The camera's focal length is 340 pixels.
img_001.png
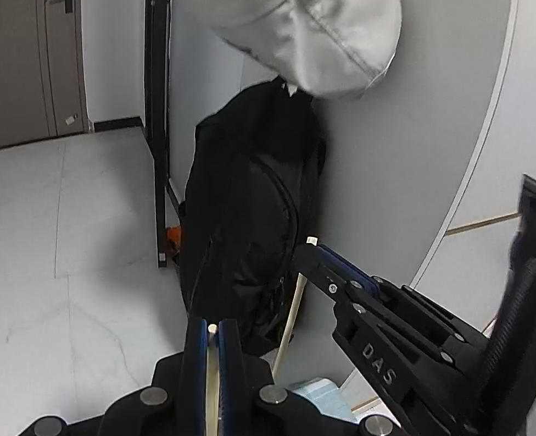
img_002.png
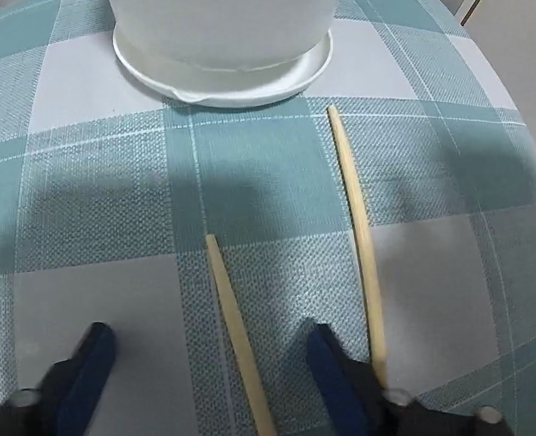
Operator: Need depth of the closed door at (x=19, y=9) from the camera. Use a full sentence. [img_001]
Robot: The z-distance from the camera to the closed door at (x=19, y=9) is 137.6cm.
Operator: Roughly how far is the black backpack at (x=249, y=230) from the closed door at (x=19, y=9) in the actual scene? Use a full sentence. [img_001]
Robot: The black backpack at (x=249, y=230) and the closed door at (x=19, y=9) are 219.2cm apart.
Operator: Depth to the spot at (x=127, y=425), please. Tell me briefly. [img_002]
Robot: The spot at (x=127, y=425) is at a depth of 10.2cm.
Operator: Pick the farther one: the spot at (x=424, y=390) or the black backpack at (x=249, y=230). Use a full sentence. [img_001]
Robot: Between the spot at (x=424, y=390) and the black backpack at (x=249, y=230), the more distant from the lens is the black backpack at (x=249, y=230).
